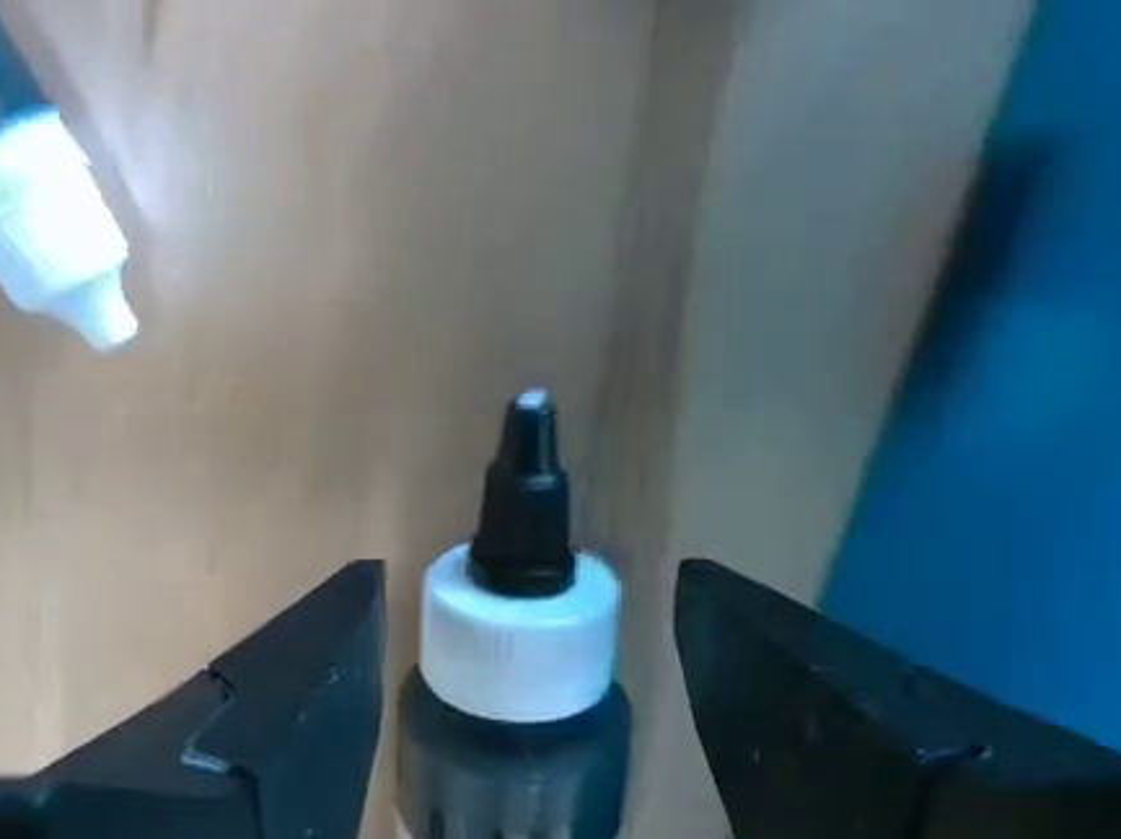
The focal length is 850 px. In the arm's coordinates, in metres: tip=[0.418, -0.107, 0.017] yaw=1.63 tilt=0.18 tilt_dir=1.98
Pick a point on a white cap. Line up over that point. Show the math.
White cap: pixel (516, 651)
Going straight down, the gripper lands at: (555, 607)
Gap right in the picture ≈ -0.008 m
Gap up in the picture ≈ 0.001 m
Picture right, in the arm's axes = (cos(yaw), sin(yaw)) = (cos(1.63), sin(1.63)) = (-0.059, 0.998)
Picture up, in the arm's axes = (-sin(yaw), cos(yaw)) = (-0.998, -0.059)
Move = gap right · picture right + gap up · picture up = -0.008 · (-0.059, 0.998) + 0.001 · (-0.998, -0.059) = (-0.001, -0.008) m
Goal = tip + move = (0.418, -0.107) + (-0.001, -0.008) = (0.417, -0.115) m
Distance to move = √((-0.001)² + (-0.008)²) = 0.008 m
Already lined up (within 0.02 m)? 0.008 < 0.02, so yes
